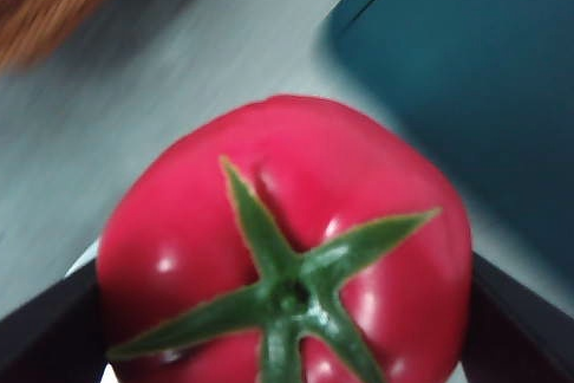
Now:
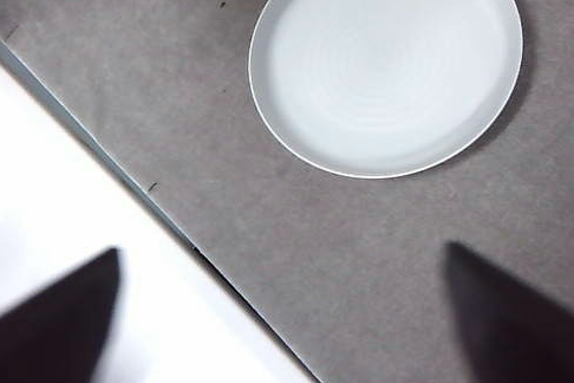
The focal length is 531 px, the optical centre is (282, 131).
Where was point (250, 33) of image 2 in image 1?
hidden
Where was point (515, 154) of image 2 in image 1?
out of view
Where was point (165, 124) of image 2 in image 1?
out of view
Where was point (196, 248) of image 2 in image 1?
out of view
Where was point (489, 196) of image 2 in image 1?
out of view
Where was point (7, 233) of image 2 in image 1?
out of view
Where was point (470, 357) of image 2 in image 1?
on the gripper
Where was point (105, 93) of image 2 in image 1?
out of view
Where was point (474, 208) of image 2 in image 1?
out of view
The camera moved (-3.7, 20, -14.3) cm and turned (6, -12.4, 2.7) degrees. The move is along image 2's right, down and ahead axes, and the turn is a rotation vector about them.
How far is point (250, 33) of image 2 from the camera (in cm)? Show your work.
Match in image 1: hidden, so can't triangulate
Depth by eye ≈ 42.0 cm
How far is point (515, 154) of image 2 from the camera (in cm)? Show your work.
Match in image 1: out of view, so can't triangulate
Depth by eye ≈ 33.6 cm
